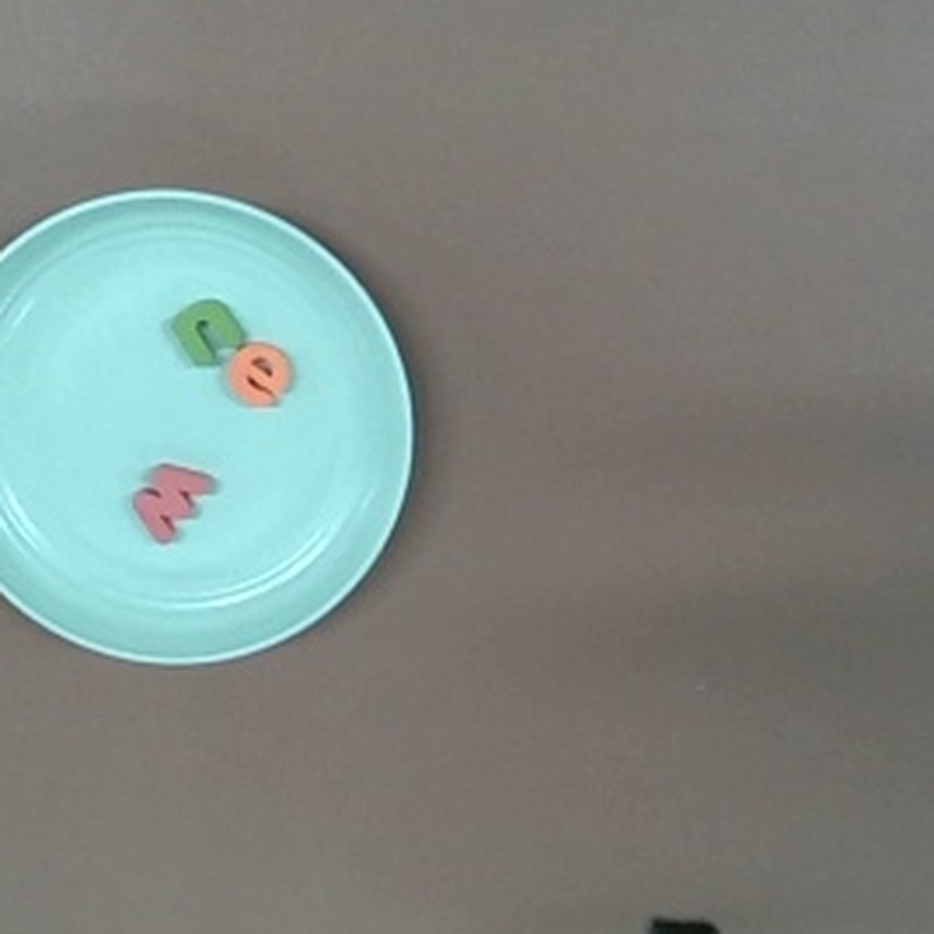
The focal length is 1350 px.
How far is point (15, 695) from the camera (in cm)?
60.8
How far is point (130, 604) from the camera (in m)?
0.587
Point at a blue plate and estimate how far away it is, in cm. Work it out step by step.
Location: (67, 392)
Edges: (169, 193), (169, 663)
Span in pixels = 663 − 193 = 470 px
Actual span ≈ 20.0 cm
Depth = focal length × actual span ÷ span in pixels = 1350 × 20.0 ÷ 470 = 57.4 cm
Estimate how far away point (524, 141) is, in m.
0.549
